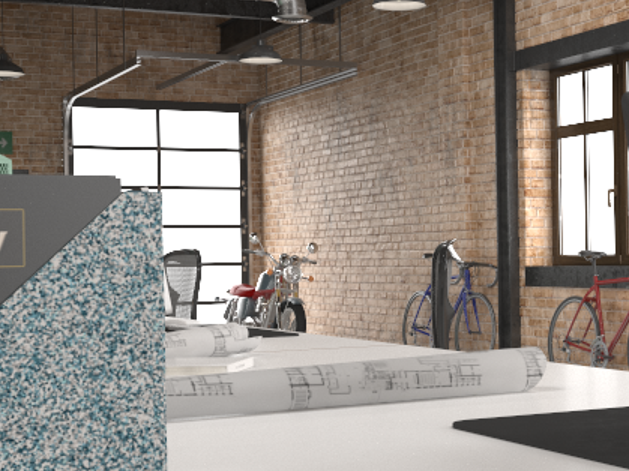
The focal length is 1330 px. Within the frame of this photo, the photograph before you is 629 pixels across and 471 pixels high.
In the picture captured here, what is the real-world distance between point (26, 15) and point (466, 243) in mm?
6767

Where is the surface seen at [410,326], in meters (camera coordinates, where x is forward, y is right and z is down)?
(13.04, 0.95, 0.89)

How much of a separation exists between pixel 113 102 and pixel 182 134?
3.03 feet

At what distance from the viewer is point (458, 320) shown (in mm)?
11634

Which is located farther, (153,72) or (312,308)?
(153,72)

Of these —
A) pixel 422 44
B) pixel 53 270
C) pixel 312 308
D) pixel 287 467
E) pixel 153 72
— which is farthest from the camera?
pixel 153 72

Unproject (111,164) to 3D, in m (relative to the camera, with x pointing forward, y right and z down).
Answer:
(16.28, -2.42, -0.85)

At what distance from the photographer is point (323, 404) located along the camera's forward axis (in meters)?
2.24

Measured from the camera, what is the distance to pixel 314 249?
13.7 metres

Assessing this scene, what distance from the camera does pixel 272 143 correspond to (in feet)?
54.2

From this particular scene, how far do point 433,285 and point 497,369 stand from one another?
2.75 m

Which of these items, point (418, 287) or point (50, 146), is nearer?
point (418, 287)

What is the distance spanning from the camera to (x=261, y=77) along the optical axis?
1682 centimetres

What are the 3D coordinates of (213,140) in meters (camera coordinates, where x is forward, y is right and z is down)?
(16.77, -1.24, -1.19)

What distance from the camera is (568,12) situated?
10.4 m

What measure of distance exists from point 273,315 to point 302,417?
1137cm

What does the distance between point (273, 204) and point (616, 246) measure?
689 centimetres

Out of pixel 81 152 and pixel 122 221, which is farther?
pixel 81 152

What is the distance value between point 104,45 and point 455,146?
587cm

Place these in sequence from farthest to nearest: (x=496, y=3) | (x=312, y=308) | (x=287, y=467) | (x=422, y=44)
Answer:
(x=312, y=308) → (x=422, y=44) → (x=496, y=3) → (x=287, y=467)

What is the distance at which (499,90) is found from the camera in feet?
37.0

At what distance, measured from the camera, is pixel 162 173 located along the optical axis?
1652 centimetres

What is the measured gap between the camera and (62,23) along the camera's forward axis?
16.1 meters
